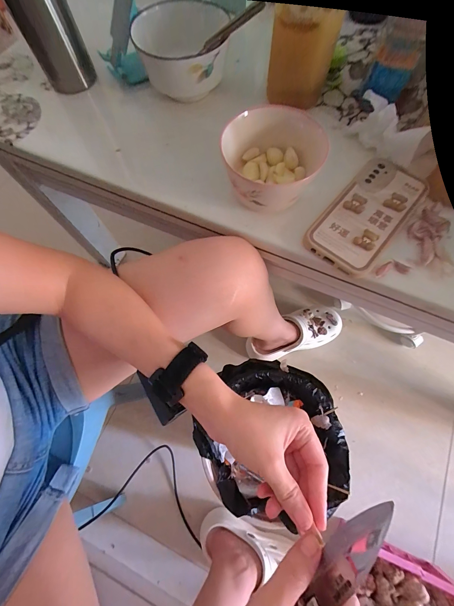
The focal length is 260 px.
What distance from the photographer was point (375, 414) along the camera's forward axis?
26.45 inches

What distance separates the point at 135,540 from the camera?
60.0 centimetres

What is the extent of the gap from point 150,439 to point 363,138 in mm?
769

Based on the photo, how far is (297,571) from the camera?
18.3 cm

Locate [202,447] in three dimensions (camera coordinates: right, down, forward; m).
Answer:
(-0.040, 0.236, 0.428)

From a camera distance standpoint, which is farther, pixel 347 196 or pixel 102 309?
pixel 347 196

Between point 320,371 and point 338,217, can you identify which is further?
point 320,371

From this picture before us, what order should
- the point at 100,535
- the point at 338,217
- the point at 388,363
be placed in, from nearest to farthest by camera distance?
the point at 338,217, the point at 100,535, the point at 388,363

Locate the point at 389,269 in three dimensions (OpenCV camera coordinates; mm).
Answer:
(176, -36, 283)

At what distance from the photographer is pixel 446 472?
620mm

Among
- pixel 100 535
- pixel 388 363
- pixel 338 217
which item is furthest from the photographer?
pixel 388 363

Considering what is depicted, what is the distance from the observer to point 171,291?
0.930 ft

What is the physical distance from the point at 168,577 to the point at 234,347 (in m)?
0.528

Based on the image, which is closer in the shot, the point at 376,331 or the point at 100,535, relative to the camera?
the point at 100,535

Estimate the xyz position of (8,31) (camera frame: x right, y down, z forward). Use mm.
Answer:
(-953, -1185, 1144)

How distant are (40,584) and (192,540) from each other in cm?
41.7

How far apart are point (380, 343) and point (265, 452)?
2.205ft

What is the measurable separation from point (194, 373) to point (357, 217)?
0.808ft

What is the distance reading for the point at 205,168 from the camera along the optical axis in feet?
1.260

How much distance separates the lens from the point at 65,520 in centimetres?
33.1

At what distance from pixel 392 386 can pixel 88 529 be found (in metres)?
0.818

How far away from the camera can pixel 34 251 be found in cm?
24.2

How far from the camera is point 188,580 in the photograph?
566 millimetres
